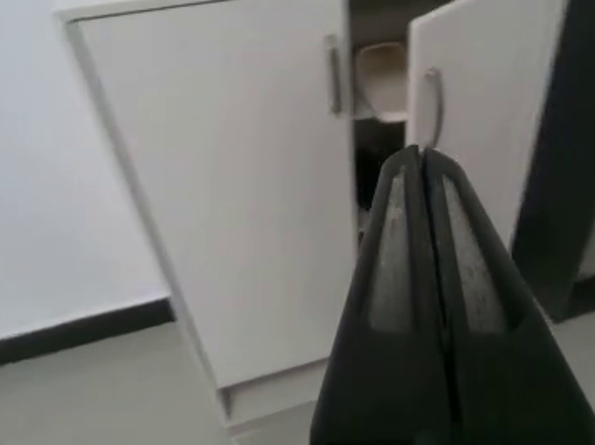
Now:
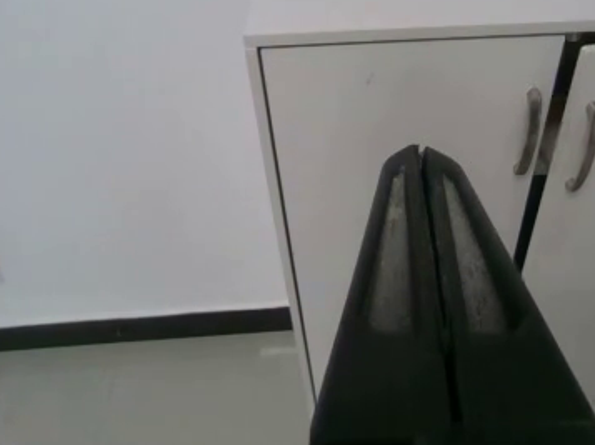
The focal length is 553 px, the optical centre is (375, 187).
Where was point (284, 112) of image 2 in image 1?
[109, 80]
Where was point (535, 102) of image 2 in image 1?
[333, 48]
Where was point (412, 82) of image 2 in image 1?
[223, 41]
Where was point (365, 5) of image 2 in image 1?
out of view
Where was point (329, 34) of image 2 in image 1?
[136, 2]
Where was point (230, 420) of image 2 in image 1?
[131, 415]
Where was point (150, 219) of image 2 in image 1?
[12, 227]
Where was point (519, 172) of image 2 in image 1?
[335, 111]
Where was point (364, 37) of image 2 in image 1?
[169, 3]
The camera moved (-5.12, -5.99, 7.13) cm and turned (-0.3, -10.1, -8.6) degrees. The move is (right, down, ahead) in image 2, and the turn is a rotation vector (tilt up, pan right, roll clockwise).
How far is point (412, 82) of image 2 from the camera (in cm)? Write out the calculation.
Match in image 1: (223, 41)
Lens distortion: small
With the camera's turn undone = (223, 41) rotated by (0.3, 10.1, 8.6) degrees = (346, 29)
Parallax in x = 346 − 412 = -66 px
Pixels from centre = 346 − 375 = -29 px
Depth = (focal length × move right − pixels from centre × move ahead) ÷ parallax = (553 × (-5.12) − (-29) × 7.13) ÷ (-66) = (-2831.36 − (-206.77)) ÷ (-66) = -2624.59 ÷ (-66) = 39.8 cm
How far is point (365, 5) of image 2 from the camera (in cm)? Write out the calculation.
Match in image 1: out of view, so can't triangulate
Depth by eye ≈ 39.8 cm
